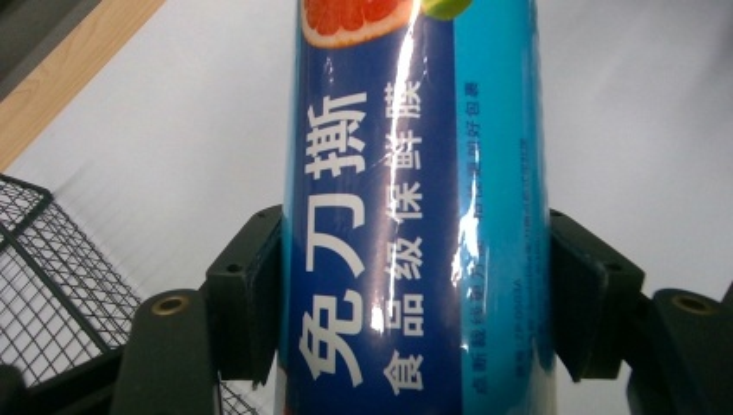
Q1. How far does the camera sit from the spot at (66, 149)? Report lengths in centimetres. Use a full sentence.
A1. From the viewpoint of this photo, the spot at (66, 149) is 32 cm away.

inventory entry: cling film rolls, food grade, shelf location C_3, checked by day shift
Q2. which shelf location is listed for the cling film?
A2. C_3

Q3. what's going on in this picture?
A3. a blue roll-shaped package with chinese writing sits between two black gripper jaws, over a white surface with a black wire mesh basket off to the left.

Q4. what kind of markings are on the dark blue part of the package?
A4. it has white chinese characters running along its length.

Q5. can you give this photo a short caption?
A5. a gripper's black jaws on either side of a shiny blue roll of cling film.

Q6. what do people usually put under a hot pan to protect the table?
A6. a trivet

